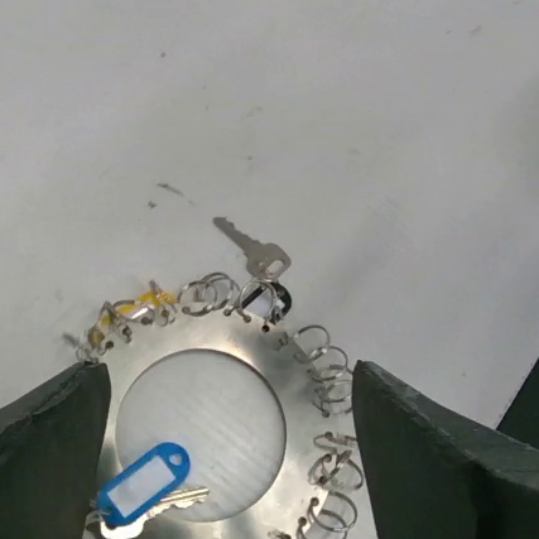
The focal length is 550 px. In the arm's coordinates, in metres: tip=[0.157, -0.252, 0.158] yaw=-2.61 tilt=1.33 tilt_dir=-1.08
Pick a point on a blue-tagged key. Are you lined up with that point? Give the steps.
Blue-tagged key: pixel (142, 486)
Where the gripper would land if lowered vertically: (183, 463)
Error right in the image: about -0.020 m
Error up in the image: about -0.012 m
Image right, in the arm's axes = (cos(yaw), sin(yaw)) = (cos(-2.61), sin(-2.61)) = (-0.862, -0.507)
Image up, in the arm's axes = (-sin(yaw), cos(yaw)) = (0.507, -0.862)
Move = error right * image right + error up * image up = -0.020 * (-0.862, -0.507) + (-0.012) * (0.507, -0.862) = (0.011, 0.020) m
Goal = tip + move = (0.157, -0.252) + (0.011, 0.020) = (0.168, -0.232) m
Length of the move = sqrt(0.011^2 + 0.020^2) = 0.023 m
Lined up (within 0.02 m)? 0.023 >= 0.02, so no
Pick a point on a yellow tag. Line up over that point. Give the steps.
Yellow tag: pixel (142, 307)
Where the gripper would land if lowered vertically: (183, 463)
Error right in the image: about -0.027 m
Error up in the image: about 0.083 m
Image right, in the arm's axes = (cos(yaw), sin(yaw)) = (cos(-2.61), sin(-2.61)) = (-0.862, -0.507)
Image up, in the arm's axes = (-sin(yaw), cos(yaw)) = (0.507, -0.862)
Move = error right * image right + error up * image up = -0.027 * (-0.862, -0.507) + 0.083 * (0.507, -0.862) = (0.065, -0.058) m
Goal = tip + move = (0.157, -0.252) + (0.065, -0.058) = (0.222, -0.310) m
Length of the move = sqrt(0.065^2 + (-0.058)^2) = 0.087 m
Already lined up (within 0.02 m)? 0.087 >= 0.02, so no
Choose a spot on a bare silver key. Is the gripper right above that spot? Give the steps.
Bare silver key: pixel (253, 248)
Where the gripper would land if lowered vertically: (183, 463)
Error right in the image: about 0.035 m
Error up in the image: about 0.124 m
Image right, in the arm's axes = (cos(yaw), sin(yaw)) = (cos(-2.61), sin(-2.61)) = (-0.862, -0.507)
Image up, in the arm's axes = (-sin(yaw), cos(yaw)) = (0.507, -0.862)
Move = error right * image right + error up * image up = 0.035 * (-0.862, -0.507) + 0.124 * (0.507, -0.862) = (0.033, -0.125) m
Goal = tip + move = (0.157, -0.252) + (0.033, -0.125) = (0.190, -0.377) m
Length of the move = sqrt(0.033^2 + (-0.125)^2) = 0.129 m
Lined up (within 0.02 m)? 0.129 >= 0.02, so no
